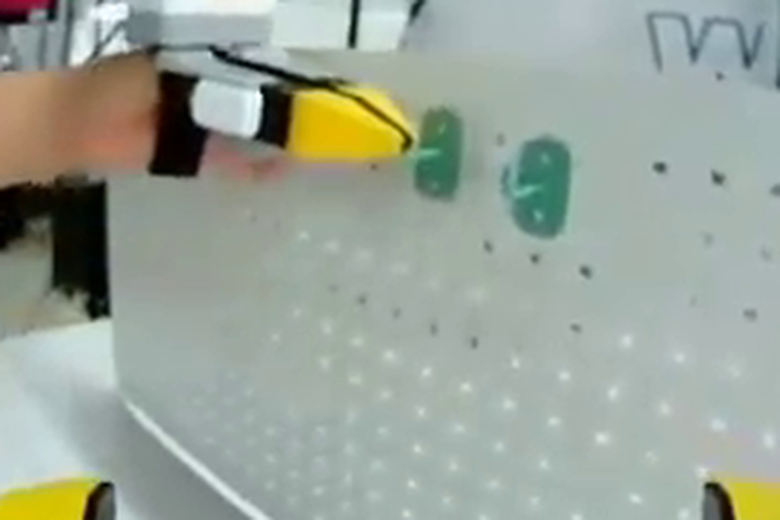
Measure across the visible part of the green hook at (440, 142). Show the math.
Physical span: about 4.3 cm
Edges: (432, 195), (446, 110)
Span in pixels = sqrt((446 - 432)^2 + (195 - 110)^2) = 86 px
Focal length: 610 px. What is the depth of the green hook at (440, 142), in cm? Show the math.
Distance from the camera = focal length * physical span / span in pixels = 610 * 4.3 / 86 = 30.5 cm
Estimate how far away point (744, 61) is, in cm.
224.9
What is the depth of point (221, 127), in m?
0.260
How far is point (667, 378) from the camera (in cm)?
24.1
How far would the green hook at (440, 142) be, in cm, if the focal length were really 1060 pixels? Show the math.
Distance from the camera = focal length * physical span / span in pixels = 1060 * 4.3 / 86 = 53.0 cm
